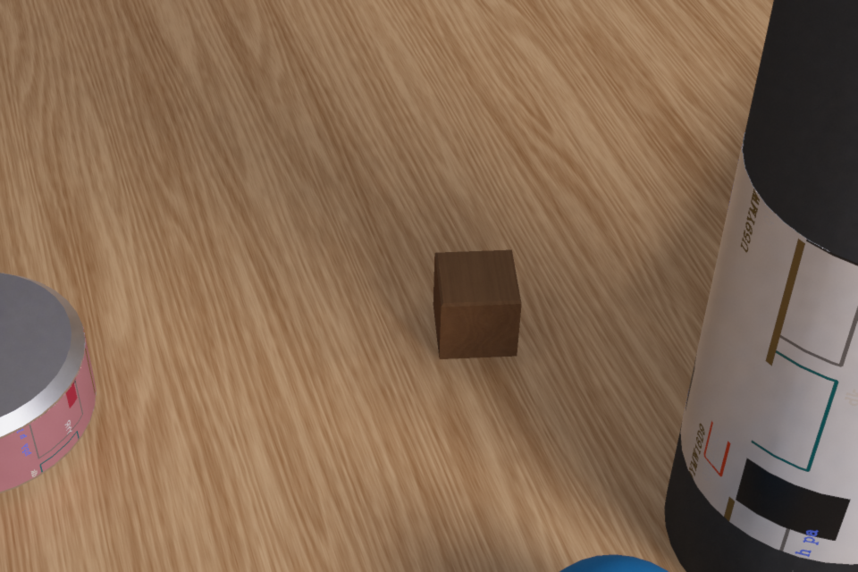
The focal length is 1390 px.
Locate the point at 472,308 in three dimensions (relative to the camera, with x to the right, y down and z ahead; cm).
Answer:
(1.6, 0.8, 51.0)

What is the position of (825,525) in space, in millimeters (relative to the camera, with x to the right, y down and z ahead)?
(115, 70, 404)

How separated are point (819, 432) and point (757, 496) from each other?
3.8 centimetres

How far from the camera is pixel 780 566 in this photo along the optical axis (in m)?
0.423

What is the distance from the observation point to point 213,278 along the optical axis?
1.832ft

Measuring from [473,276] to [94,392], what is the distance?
14.4cm

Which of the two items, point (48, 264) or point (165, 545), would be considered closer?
point (165, 545)

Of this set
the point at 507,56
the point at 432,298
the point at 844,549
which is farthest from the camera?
the point at 507,56

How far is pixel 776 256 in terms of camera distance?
359mm

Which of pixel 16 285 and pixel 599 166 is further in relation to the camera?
pixel 599 166

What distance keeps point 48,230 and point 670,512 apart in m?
0.282

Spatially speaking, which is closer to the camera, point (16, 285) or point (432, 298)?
point (16, 285)

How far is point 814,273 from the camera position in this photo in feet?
1.149

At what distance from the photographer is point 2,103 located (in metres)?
0.642

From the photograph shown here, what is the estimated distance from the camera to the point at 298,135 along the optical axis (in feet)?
2.061

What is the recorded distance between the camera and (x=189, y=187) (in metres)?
0.600

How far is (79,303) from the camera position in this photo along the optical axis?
54.7 centimetres

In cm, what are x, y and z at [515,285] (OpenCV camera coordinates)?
(3.2, 0.0, 51.6)

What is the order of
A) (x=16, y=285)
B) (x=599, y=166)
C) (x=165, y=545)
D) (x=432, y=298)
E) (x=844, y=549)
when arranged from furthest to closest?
(x=599, y=166)
(x=432, y=298)
(x=16, y=285)
(x=165, y=545)
(x=844, y=549)

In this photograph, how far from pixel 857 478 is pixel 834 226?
0.087 metres

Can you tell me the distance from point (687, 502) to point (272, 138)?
0.896ft

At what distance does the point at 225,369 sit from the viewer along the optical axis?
0.522 metres

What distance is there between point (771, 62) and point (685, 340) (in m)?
0.211
